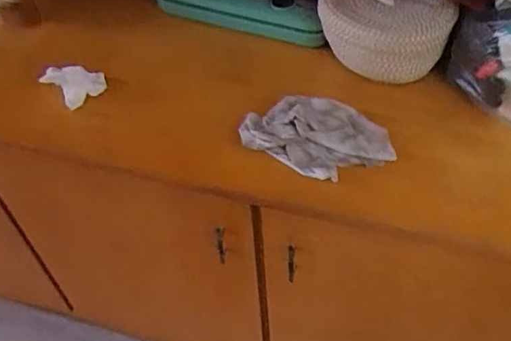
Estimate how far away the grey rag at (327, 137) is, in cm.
76.4
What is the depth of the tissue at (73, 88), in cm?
83.6
